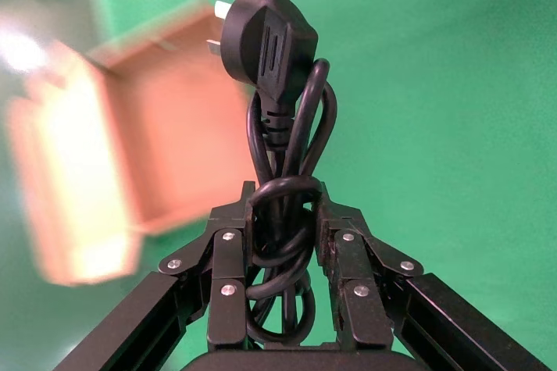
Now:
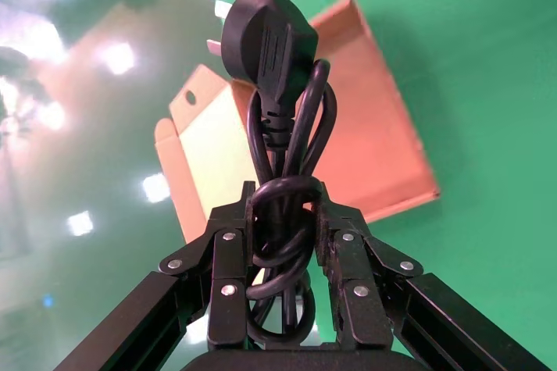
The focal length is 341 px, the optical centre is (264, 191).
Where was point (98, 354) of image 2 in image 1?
on the gripper
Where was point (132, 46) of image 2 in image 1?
[30, 39]
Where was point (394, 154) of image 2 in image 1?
hidden
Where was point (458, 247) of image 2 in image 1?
hidden
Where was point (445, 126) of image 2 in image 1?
hidden
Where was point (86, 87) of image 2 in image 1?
out of view
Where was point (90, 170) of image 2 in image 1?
out of view
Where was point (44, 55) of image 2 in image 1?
out of view
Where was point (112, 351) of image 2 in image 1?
on the gripper
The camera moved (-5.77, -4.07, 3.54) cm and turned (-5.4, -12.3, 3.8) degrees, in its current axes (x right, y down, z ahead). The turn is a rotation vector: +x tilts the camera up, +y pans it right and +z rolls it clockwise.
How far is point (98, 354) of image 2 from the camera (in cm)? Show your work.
Same point in image 1: it moves with the camera, so can't triangulate
Depth ~ 7.9 cm
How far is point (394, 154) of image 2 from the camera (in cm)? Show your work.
Same point in image 1: hidden, so can't triangulate
Depth ~ 38.6 cm
